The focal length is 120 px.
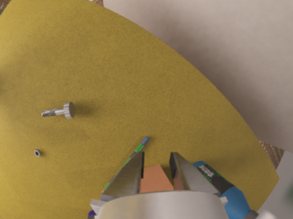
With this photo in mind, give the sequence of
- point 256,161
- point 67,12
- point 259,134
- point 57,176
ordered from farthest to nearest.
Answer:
1. point 259,134
2. point 256,161
3. point 57,176
4. point 67,12

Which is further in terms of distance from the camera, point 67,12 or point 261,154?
point 261,154

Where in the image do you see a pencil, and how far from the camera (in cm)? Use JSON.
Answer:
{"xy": [137, 149], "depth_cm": 18.8}

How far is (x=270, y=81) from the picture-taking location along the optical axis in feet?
1.155

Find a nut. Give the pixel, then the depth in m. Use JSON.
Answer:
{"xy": [37, 153], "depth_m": 0.155}

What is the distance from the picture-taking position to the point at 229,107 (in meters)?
0.228

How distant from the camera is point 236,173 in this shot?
0.908 ft

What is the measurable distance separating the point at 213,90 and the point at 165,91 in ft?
0.335

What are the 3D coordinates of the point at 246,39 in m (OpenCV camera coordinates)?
(0.355, -0.252, 0.291)

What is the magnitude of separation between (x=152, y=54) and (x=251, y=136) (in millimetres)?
346

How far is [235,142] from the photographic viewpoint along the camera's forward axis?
250mm

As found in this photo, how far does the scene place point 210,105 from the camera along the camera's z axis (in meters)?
0.214

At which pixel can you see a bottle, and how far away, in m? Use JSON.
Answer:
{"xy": [231, 193], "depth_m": 0.122}

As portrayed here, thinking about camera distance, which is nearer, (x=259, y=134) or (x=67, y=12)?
(x=67, y=12)

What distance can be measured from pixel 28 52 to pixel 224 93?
1.019 meters

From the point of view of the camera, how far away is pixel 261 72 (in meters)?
0.360

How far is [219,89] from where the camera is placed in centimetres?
79.4

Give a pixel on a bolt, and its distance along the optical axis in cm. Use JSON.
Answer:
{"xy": [67, 111], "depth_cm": 14.3}

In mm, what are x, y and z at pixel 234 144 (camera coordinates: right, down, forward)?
(218, 87, 249)

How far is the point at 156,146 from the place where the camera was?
0.202 meters

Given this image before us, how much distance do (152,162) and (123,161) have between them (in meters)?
0.051
